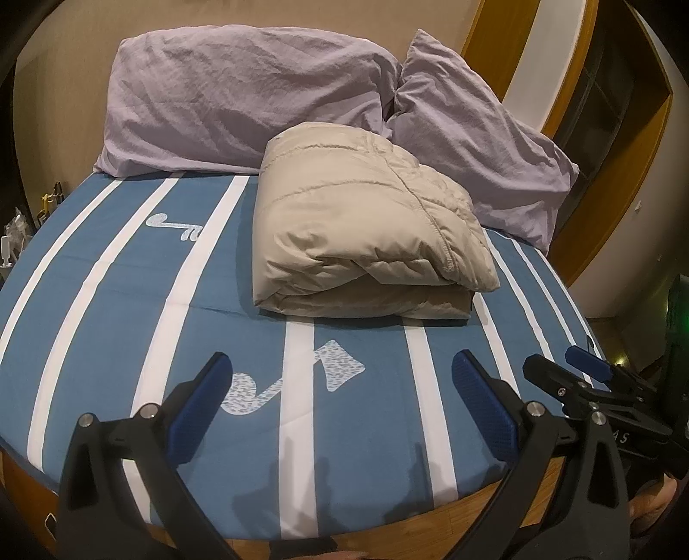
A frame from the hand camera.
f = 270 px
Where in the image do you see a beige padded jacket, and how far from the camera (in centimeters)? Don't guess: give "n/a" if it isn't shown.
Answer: 366,224, 21.9 cm
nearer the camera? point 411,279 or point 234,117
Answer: point 411,279
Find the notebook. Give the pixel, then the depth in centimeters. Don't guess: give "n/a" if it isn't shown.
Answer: n/a
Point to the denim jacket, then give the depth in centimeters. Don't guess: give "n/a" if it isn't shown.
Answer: n/a
